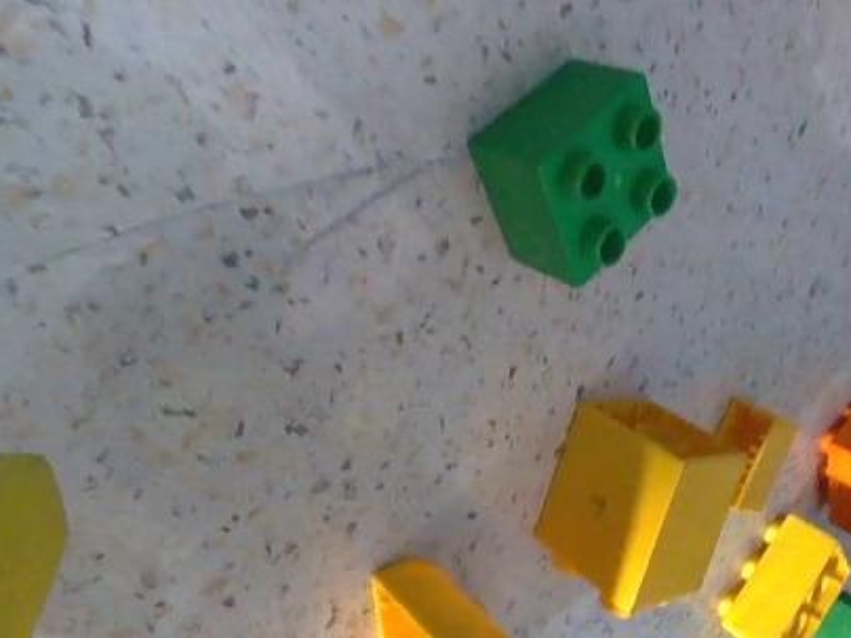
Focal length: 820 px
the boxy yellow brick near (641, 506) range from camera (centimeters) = 18.8
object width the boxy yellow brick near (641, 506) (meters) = 0.042
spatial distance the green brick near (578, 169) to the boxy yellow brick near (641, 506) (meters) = 0.089
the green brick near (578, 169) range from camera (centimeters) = 14.6
